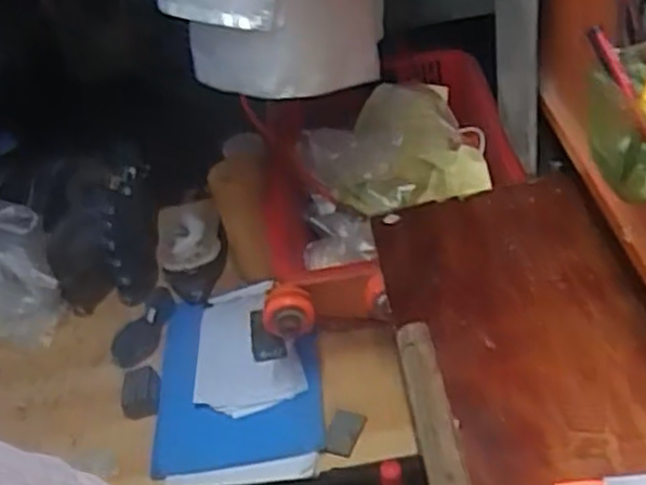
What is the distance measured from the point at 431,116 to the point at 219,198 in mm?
365

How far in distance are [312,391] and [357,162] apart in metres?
0.376

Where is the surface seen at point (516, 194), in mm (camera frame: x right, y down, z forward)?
(236, -59, 977)

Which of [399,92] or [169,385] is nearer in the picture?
[169,385]

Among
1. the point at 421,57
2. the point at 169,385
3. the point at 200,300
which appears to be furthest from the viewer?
the point at 421,57

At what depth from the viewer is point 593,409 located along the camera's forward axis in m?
0.724

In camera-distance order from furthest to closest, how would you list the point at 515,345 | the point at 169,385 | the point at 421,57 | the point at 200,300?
1. the point at 421,57
2. the point at 200,300
3. the point at 169,385
4. the point at 515,345

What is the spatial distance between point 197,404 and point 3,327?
1.262 ft

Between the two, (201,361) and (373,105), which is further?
(373,105)

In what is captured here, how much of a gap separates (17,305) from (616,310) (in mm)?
886

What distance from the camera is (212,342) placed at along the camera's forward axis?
1.153 m

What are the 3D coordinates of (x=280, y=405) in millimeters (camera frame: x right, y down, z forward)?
(-56, 215, 1044)

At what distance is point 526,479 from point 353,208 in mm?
636

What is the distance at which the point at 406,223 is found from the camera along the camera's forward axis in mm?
981

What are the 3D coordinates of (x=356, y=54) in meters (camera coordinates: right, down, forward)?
(0.033, -0.188, 0.795)

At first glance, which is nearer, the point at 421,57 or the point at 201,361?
the point at 201,361

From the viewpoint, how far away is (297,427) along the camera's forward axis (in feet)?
3.324

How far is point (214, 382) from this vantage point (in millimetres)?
1090

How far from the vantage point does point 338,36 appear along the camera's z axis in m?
0.780

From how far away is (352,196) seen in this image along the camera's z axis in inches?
49.29

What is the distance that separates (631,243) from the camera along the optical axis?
2.457 ft

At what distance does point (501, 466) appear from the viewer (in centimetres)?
69.5
